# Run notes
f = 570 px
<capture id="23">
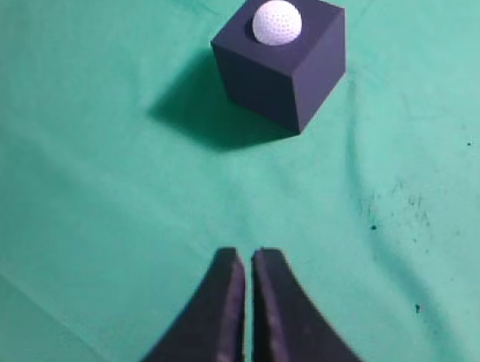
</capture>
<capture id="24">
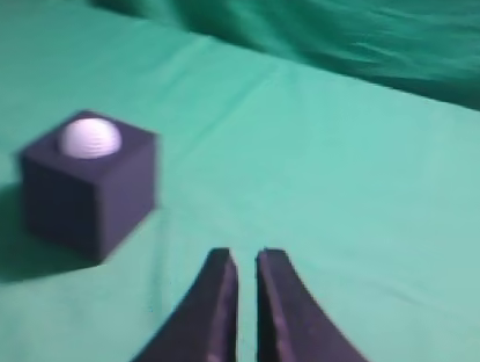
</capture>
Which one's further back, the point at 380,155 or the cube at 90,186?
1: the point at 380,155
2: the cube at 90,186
1
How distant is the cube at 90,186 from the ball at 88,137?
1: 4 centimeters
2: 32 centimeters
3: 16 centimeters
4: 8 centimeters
1
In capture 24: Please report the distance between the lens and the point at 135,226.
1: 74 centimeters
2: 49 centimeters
2
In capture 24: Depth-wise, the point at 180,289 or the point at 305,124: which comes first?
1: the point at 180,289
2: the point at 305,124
1
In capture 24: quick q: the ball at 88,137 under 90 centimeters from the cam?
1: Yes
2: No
1
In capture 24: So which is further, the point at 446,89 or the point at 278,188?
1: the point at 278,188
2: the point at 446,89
2
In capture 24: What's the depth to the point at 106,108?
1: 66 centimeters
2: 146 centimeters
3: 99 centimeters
1
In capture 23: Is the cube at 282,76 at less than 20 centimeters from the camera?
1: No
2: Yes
1
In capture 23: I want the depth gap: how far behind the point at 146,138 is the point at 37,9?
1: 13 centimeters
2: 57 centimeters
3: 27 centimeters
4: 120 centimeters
1
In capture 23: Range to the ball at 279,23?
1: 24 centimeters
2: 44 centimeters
2
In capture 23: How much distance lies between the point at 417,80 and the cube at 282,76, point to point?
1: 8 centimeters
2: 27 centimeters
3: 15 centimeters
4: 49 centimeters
3
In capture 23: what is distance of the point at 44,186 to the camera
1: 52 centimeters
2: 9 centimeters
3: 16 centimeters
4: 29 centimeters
1
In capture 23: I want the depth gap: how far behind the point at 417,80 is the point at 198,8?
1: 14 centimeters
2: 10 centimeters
2
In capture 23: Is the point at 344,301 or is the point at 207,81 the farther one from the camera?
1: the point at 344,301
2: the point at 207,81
2
